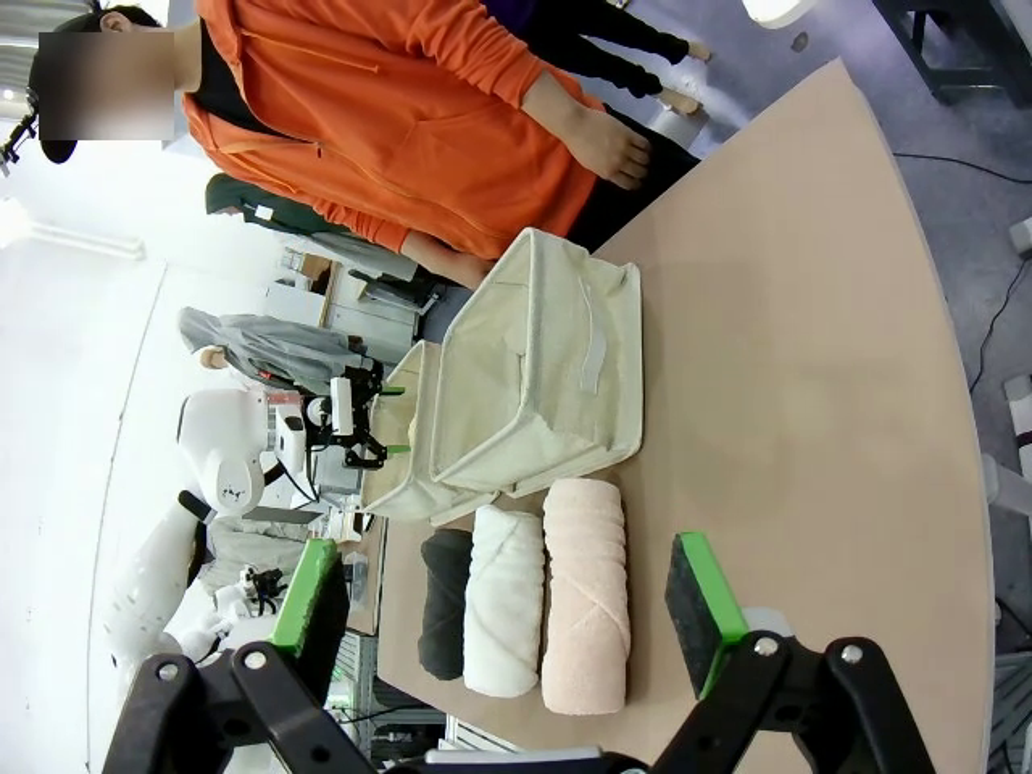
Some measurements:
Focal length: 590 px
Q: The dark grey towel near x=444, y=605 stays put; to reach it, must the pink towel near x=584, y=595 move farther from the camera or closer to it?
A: farther
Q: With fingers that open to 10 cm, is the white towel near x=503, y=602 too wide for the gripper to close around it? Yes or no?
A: no
